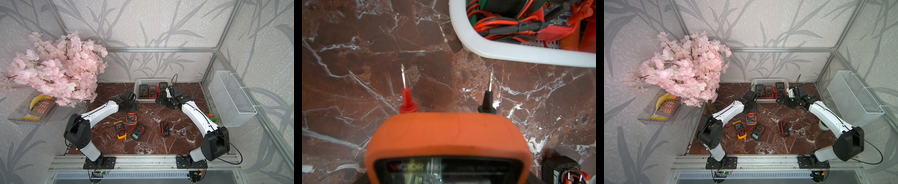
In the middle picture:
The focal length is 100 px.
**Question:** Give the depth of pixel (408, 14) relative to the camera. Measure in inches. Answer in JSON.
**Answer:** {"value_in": 6.9}

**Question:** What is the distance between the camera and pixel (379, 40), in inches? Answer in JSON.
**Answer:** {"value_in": 6.7}

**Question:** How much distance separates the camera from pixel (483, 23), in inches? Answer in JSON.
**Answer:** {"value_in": 4.3}

